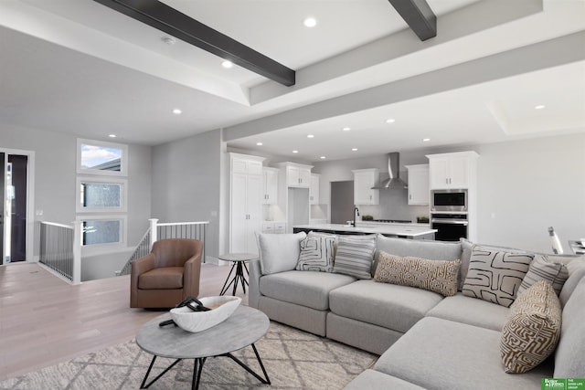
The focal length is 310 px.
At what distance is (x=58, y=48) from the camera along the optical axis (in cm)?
295

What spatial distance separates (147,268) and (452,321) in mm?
3185

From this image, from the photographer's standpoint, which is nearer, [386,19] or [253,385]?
[253,385]

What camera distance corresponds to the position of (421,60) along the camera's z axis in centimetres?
320

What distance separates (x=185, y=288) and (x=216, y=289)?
0.93 m

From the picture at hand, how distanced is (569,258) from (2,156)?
27.8 ft

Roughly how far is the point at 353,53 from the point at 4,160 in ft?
22.2

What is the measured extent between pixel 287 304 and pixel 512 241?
218 inches

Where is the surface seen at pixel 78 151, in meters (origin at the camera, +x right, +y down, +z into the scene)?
(-4.74, -0.97, 6.87)

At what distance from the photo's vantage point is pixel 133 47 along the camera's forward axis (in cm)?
337

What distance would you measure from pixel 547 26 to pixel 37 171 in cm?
829

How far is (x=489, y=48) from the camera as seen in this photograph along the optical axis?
9.75ft

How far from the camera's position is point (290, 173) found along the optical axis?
313 inches

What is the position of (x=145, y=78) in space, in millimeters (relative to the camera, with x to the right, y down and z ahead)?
(-1711, -1364, 3621)

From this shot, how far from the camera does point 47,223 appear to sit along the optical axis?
19.0 feet

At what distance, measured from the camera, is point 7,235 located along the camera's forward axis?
5977 millimetres

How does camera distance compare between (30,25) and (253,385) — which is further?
(30,25)

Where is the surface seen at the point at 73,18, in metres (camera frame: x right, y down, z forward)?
(-2.02, -1.63, 2.87)

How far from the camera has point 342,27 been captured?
2.97 meters

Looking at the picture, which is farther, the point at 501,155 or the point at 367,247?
the point at 501,155

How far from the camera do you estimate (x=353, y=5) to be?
8.67 feet

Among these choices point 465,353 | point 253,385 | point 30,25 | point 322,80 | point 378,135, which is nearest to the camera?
point 465,353

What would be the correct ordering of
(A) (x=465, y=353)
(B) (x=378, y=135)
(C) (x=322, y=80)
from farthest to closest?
(B) (x=378, y=135)
(C) (x=322, y=80)
(A) (x=465, y=353)
